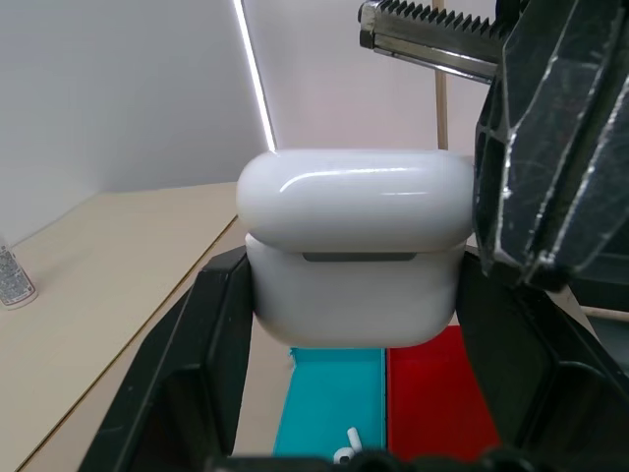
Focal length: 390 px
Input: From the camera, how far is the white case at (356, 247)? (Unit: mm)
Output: Approximately 75 mm.
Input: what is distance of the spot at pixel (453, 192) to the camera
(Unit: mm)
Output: That's 69 mm.
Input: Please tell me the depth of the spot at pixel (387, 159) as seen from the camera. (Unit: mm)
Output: I'd estimate 72 mm.
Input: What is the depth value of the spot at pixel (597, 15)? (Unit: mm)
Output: 56 mm, roughly.
